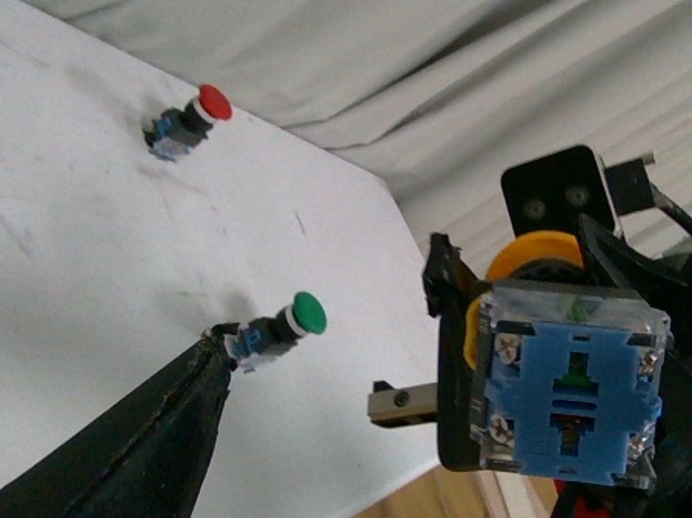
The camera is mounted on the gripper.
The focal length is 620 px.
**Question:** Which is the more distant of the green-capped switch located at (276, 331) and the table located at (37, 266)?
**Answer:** The green-capped switch

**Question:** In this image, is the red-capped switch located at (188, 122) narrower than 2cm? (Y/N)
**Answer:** N

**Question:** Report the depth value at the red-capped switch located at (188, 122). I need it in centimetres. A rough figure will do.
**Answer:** 55cm

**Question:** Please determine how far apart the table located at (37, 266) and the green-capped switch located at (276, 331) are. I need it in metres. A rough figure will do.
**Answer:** 0.18m

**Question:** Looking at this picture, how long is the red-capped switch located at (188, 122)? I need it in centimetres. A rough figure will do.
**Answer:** 8cm

